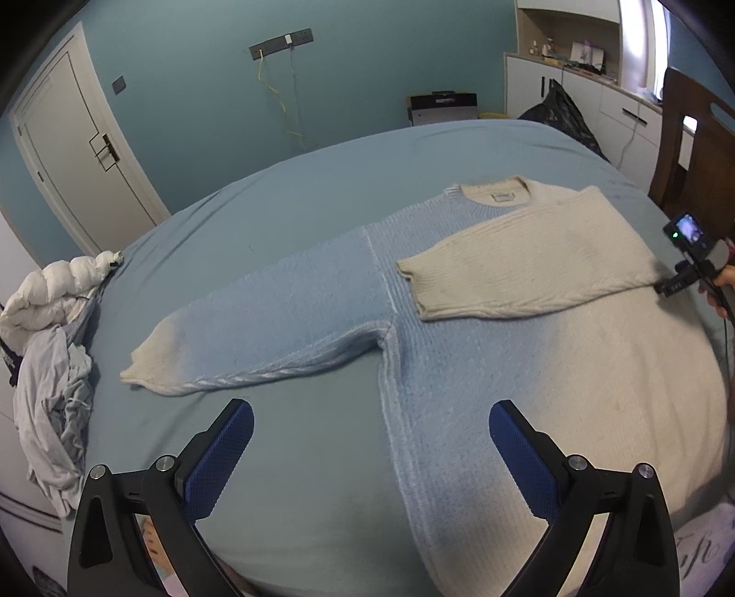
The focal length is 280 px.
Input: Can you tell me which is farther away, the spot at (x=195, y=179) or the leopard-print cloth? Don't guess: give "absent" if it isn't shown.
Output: absent
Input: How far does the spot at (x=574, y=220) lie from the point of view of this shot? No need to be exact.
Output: Maybe 16 in.
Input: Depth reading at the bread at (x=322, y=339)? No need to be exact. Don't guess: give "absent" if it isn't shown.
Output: absent
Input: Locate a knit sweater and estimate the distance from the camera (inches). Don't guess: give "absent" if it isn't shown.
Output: (x=482, y=367), 12 in
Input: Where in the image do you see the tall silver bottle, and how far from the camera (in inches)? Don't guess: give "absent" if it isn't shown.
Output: absent
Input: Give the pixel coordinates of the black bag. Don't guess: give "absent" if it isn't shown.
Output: (x=564, y=115)
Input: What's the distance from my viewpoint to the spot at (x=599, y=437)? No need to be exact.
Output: It's about 9 in away.
